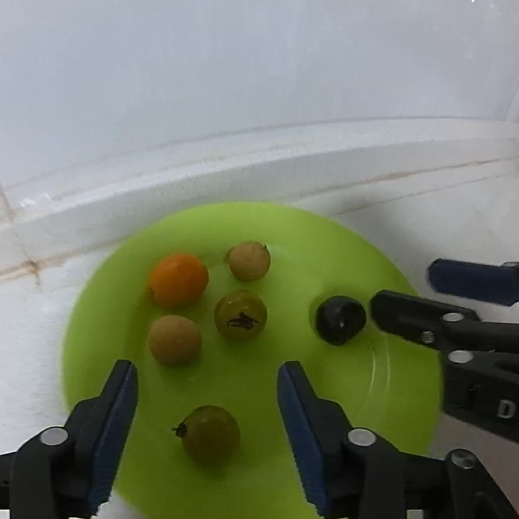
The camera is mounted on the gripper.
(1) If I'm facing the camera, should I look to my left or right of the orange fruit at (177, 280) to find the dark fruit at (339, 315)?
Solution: left
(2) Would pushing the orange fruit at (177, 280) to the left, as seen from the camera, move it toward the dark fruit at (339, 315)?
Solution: no
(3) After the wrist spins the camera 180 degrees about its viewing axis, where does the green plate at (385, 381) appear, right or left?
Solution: left
